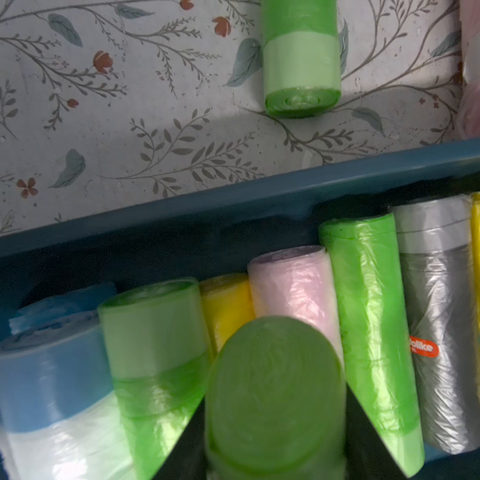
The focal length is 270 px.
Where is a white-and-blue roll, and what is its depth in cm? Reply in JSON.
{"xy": [46, 367], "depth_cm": 10.1}
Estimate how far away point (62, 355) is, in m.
0.103
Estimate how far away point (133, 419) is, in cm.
10.8
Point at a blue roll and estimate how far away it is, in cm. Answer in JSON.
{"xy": [54, 307], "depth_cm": 13.1}
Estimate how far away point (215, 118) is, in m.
0.174
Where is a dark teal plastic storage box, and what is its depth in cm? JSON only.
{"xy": [198, 235], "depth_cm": 17.6}
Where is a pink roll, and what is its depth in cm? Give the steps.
Pixel: (291, 274)
Edge pixels: (256, 315), (336, 302)
Size in pixels = sqrt((336 - 256)^2 + (315 - 302)^2) = 81 px
Actual size ≈ 4.4 cm
Depth = focal length * actual size / size in pixels = 270 * 4.4 / 81 = 14.7 cm
